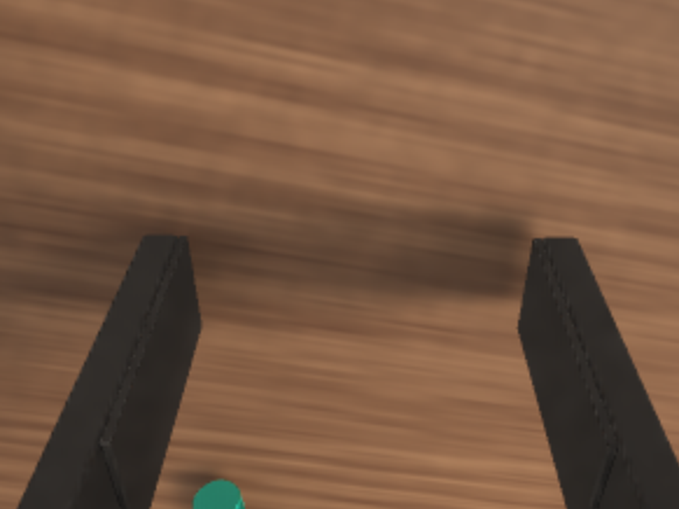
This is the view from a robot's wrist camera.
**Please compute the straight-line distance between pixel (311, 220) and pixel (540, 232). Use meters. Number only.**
0.037

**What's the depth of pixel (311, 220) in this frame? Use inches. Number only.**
4.3

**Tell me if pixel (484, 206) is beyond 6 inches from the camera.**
nope

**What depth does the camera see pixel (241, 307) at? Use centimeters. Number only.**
12.0

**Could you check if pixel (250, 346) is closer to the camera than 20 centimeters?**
yep

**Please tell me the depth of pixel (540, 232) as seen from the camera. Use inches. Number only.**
4.4

